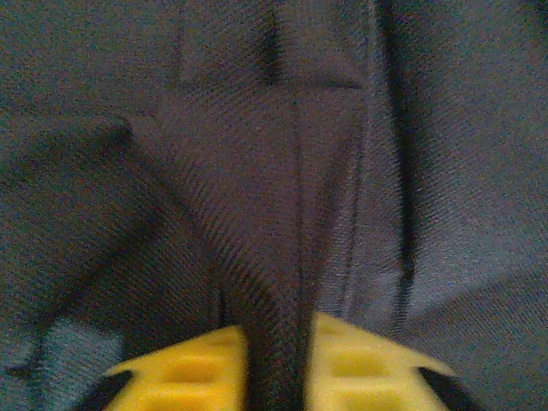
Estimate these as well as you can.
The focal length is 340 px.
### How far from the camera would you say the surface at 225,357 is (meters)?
Around 0.069 meters

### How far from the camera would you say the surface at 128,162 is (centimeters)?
Around 10.3 centimeters

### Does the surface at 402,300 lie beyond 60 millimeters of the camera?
Yes

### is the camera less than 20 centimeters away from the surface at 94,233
Yes

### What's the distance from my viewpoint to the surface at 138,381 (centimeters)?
Around 6.1 centimeters

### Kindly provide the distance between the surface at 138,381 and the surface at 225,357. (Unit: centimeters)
Around 1.7 centimeters

